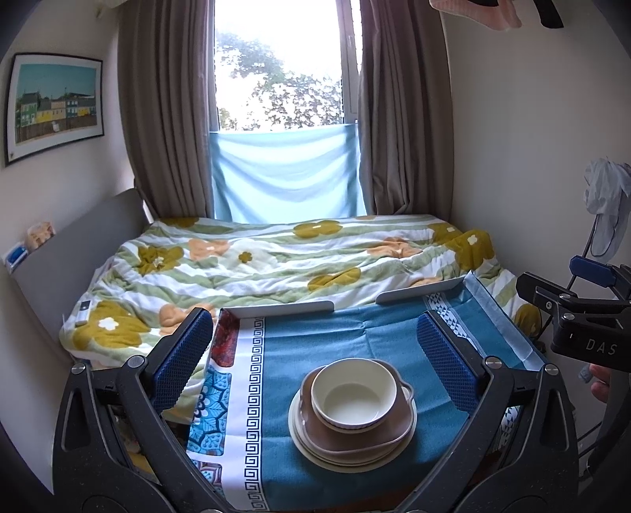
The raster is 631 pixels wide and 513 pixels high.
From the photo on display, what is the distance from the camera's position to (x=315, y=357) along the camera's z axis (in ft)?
1.501

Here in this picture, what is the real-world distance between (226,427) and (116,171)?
1.724 metres

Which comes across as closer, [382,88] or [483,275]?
[483,275]

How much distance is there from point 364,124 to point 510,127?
0.955 meters

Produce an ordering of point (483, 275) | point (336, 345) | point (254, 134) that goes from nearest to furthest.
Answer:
1. point (336, 345)
2. point (483, 275)
3. point (254, 134)

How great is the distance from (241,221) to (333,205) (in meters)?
0.683

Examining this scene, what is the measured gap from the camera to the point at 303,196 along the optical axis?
5.590ft

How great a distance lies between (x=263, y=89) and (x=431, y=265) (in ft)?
5.162

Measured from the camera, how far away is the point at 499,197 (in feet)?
3.619

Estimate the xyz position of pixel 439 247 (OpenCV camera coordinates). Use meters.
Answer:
(0.614, 0.019, 1.110)

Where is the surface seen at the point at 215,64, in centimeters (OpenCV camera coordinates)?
(-75.3, -133.7, 133.4)

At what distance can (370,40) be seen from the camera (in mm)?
1202

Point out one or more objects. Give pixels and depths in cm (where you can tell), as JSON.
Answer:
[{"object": "cream bowl", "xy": [353, 397]}, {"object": "flowered quilt", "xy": [276, 261], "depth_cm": 116.0}, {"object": "brown dish", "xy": [394, 428], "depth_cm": 23.3}, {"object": "blue tablecloth", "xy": [316, 347], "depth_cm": 48.1}]

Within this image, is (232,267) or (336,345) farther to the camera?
(232,267)

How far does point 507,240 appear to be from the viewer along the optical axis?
1050 millimetres

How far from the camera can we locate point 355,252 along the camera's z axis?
119.8 centimetres

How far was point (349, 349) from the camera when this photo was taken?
47.2cm

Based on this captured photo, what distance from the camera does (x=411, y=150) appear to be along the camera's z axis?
4.911 feet
